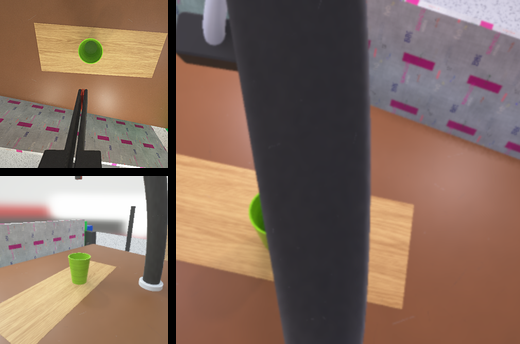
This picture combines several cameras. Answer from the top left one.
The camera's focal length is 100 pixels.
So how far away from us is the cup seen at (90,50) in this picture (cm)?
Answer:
Approximately 47.9 cm
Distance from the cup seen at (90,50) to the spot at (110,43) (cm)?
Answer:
Approximately 9.5 cm
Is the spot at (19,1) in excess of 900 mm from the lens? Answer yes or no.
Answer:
No
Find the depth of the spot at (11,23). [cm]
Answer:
Approximately 46.2 cm
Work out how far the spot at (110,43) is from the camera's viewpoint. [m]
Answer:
Approximately 0.460 m
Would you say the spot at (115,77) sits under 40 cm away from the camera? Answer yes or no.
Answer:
No
